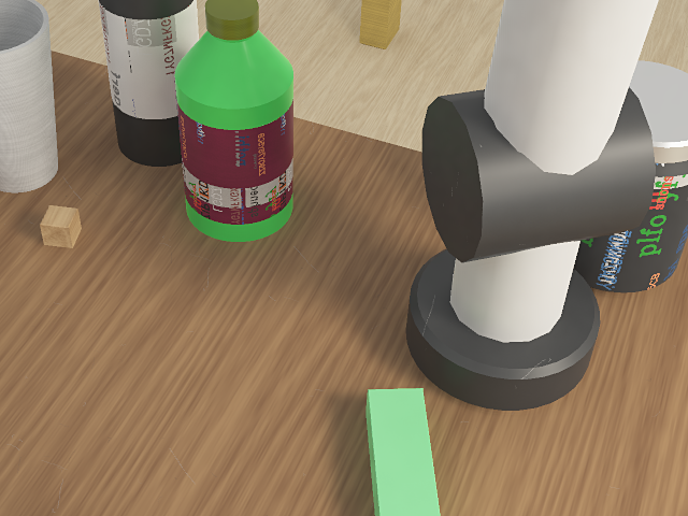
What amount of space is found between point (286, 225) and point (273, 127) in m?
0.085

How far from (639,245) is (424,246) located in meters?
0.136

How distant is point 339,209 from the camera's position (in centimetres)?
71.9

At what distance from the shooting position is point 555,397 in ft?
1.979

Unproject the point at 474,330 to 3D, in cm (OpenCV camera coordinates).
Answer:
(7.2, 4.0, 59.9)

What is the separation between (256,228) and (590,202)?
0.795ft

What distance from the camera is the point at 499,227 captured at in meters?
0.510

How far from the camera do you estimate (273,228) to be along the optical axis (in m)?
0.698

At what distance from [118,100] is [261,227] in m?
0.129

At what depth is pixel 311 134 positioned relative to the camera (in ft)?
2.540

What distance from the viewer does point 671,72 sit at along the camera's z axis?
0.639 metres

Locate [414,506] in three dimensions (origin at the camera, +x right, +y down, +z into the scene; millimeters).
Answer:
(35, 122, 535)

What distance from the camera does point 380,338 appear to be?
0.640 metres

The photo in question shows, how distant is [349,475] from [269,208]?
189mm

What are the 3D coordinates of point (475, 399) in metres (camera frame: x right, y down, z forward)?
(0.072, 0.078, 0.599)

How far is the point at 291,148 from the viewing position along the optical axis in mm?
676

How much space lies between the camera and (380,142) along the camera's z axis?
0.771 metres
